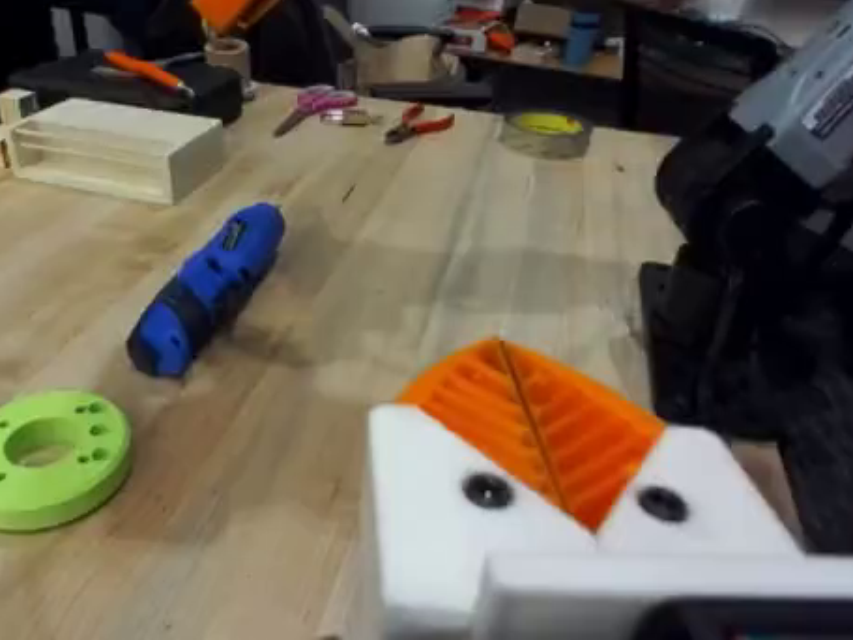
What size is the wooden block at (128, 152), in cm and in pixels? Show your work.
Real size ≈ 21.0 cm
Edge pixels: (9, 134), (220, 166)
Size in pixels = sqrt((220 - 9)^2 + (166 - 134)^2) = 213 px
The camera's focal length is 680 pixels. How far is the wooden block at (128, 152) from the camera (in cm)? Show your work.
Depth = focal length * real size / size in pixels = 680 * 21.0 / 213 = 67.0 cm
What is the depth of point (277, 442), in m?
0.393
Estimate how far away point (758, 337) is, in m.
0.455
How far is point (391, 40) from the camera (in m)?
1.594
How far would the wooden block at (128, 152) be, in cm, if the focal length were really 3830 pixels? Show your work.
Depth = focal length * real size / size in pixels = 3830 * 21.0 / 213 = 377.6 cm
